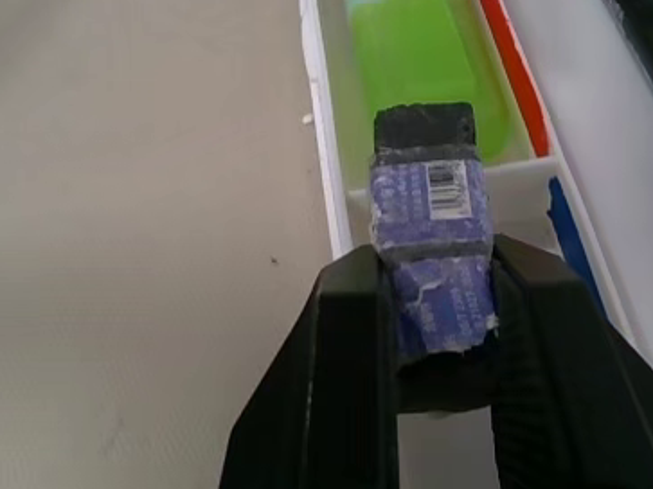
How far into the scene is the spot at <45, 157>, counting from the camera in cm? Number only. 15.7
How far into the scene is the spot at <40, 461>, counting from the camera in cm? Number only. 12.4
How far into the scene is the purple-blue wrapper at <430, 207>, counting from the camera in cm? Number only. 9.4
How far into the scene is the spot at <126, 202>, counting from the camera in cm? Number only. 14.8
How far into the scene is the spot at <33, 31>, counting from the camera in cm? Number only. 17.9
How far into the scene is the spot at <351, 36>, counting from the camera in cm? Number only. 14.1
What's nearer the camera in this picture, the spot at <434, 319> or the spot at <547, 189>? spot at <434, 319>
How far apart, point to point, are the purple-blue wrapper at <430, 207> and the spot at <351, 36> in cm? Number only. 6.1
